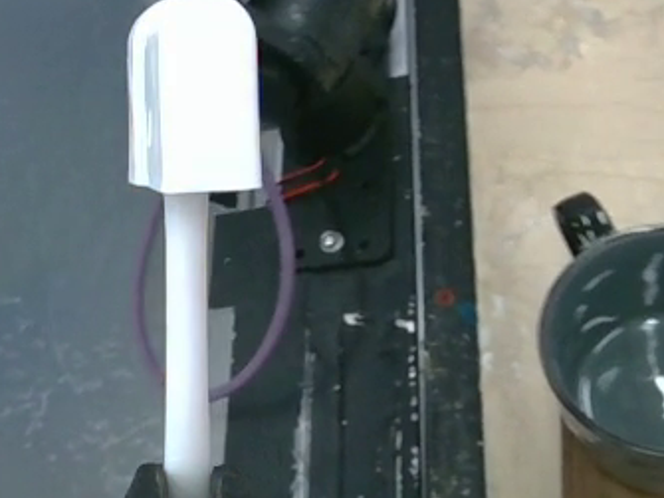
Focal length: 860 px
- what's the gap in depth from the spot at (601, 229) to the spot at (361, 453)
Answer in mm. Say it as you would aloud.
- Ninety-eight millimetres
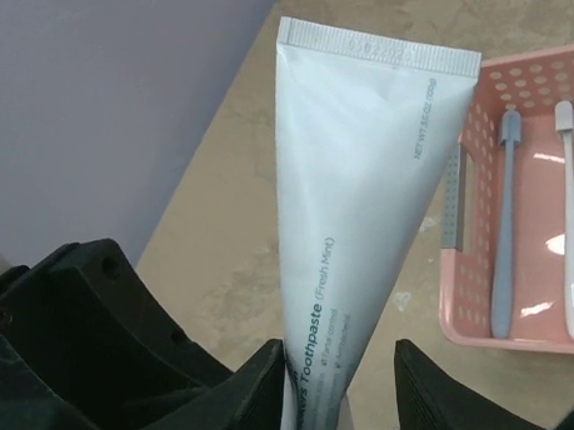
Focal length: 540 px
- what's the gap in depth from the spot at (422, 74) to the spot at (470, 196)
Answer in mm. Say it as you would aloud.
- Two hundred eighty-four millimetres
